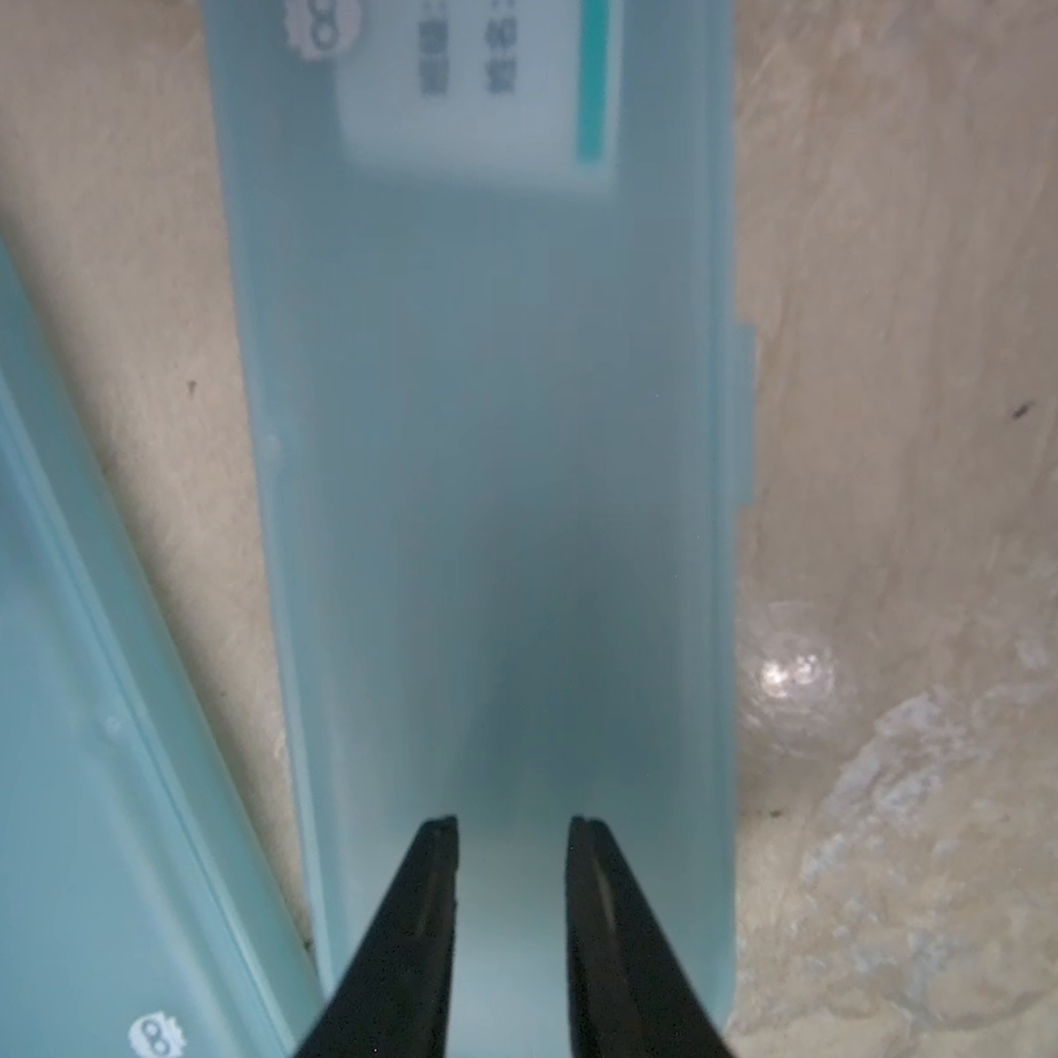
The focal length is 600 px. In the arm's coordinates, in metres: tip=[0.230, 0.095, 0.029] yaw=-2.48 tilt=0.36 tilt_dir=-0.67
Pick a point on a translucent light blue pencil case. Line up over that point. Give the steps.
Translucent light blue pencil case: pixel (476, 156)
Going straight down, the gripper lands at: (523, 795)
Offset right in the picture ≈ -0.009 m
Offset up in the picture ≈ 0.106 m
Picture right, in the arm's axes = (cos(yaw), sin(yaw)) = (cos(-2.48), sin(-2.48)) = (-0.789, -0.614)
Picture up, in the arm's axes = (-sin(yaw), cos(yaw)) = (0.614, -0.789)
Move = offset right * picture right + offset up * picture up = -0.009 * (-0.789, -0.614) + 0.106 * (0.614, -0.789) = (0.072, -0.078) m
Goal = tip + move = (0.230, 0.095) + (0.072, -0.078) = (0.302, 0.017) m
Length of the move = sqrt(0.072^2 + (-0.078)^2) = 0.106 m
Already lined up (within 0.02 m)? 0.106 >= 0.02, so no
